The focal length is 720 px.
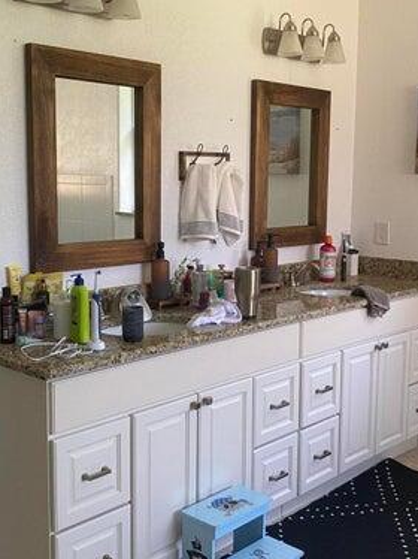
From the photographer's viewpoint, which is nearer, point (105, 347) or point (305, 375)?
point (105, 347)

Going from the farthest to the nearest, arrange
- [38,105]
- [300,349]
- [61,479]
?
[300,349]
[38,105]
[61,479]

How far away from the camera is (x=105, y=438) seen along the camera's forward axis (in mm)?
2285

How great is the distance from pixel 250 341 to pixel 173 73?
118cm

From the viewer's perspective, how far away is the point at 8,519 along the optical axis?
2347mm

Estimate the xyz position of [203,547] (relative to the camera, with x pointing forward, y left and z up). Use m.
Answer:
(2.43, 0.02, -0.90)

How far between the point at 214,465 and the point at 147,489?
34 cm

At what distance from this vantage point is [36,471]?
7.20 feet

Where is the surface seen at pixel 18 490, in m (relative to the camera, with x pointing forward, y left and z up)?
(2.29, 0.60, -0.67)

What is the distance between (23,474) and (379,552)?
1.45 meters

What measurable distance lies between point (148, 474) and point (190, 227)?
3.74 feet

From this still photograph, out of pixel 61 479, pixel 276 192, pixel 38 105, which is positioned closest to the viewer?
pixel 61 479

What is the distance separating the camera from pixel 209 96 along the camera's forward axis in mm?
3214

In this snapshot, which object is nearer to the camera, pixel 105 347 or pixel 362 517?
pixel 105 347

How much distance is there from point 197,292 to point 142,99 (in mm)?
827

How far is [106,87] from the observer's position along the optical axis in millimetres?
2805

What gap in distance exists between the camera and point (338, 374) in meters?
3.24

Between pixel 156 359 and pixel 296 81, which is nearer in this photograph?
pixel 156 359

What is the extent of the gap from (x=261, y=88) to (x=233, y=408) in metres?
1.56

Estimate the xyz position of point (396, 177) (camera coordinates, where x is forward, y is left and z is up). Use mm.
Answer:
(3908, -1016, 554)

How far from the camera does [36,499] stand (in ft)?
7.26

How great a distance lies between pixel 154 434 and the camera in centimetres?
244

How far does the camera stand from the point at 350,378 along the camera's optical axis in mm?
3306
